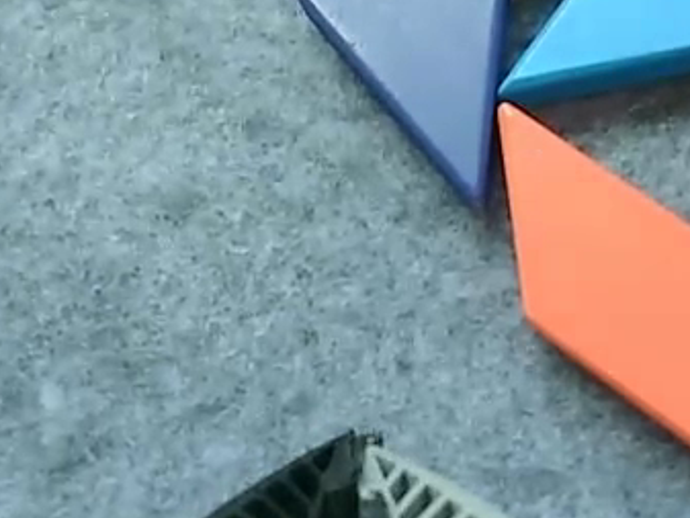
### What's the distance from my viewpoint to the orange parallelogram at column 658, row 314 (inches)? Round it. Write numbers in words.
Five inches.

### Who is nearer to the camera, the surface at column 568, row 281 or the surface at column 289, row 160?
The surface at column 568, row 281.

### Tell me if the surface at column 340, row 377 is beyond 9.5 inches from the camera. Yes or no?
No.

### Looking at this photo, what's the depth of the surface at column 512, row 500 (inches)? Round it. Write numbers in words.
Five inches.

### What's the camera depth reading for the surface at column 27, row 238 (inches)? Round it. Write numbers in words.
Seven inches.

